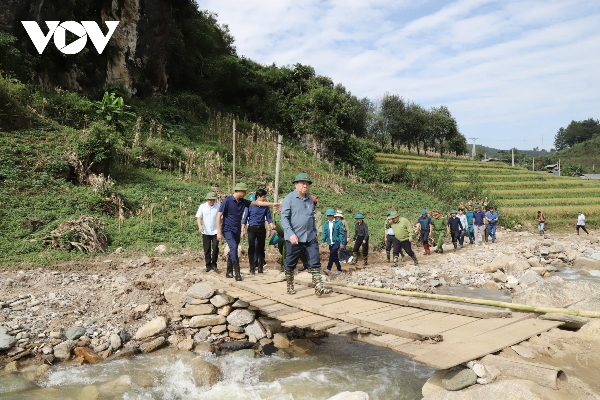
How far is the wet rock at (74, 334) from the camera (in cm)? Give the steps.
Edges: (64, 333), (85, 333)
Real span ≈ 32.0 cm
Apparent span = 85 - 64 = 21 px
Focal length ≈ 370 px
Distance = focal length * real span / apparent span = 370 * 32.0 / 21 = 563.8 cm
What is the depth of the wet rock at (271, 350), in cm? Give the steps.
Edges: (262, 350), (278, 350)
Real span ≈ 28.0 cm
Apparent span = 278 - 262 = 16 px
Distance = focal length * real span / apparent span = 370 * 28.0 / 16 = 647.5 cm
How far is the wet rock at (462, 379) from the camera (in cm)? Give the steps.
Edges: (442, 384), (474, 372)
Real span ≈ 33.5 cm
Apparent span = sqrt((474 - 442)^2 + (384 - 372)^2) = 34 px
Distance = focal length * real span / apparent span = 370 * 33.5 / 34 = 364.6 cm
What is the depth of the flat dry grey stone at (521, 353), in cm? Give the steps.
Edges: (510, 347), (534, 355)
Real span ≈ 25.6 cm
Apparent span = sqrt((534 - 510)^2 + (355 - 347)^2) = 25 px
Distance = focal length * real span / apparent span = 370 * 25.6 / 25 = 378.9 cm
